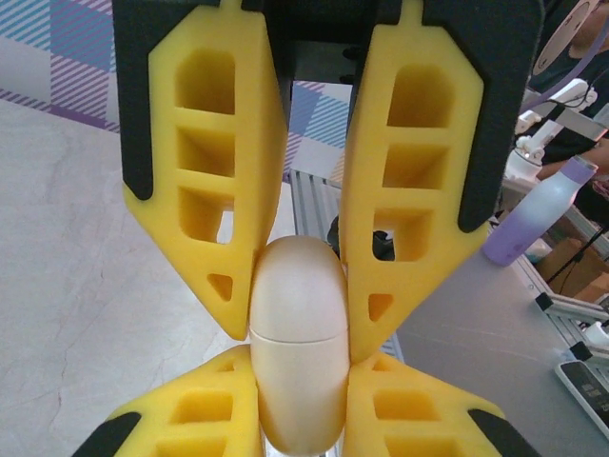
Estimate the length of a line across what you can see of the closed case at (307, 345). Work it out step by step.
Real span ≈ 1.9 cm
Opposite edges: (251, 347), (348, 344)
Apparent span = √((348 − 251)² + (347 − 344)²) = 97 px
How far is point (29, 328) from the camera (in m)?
0.342
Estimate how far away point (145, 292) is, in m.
0.418
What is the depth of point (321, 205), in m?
0.702
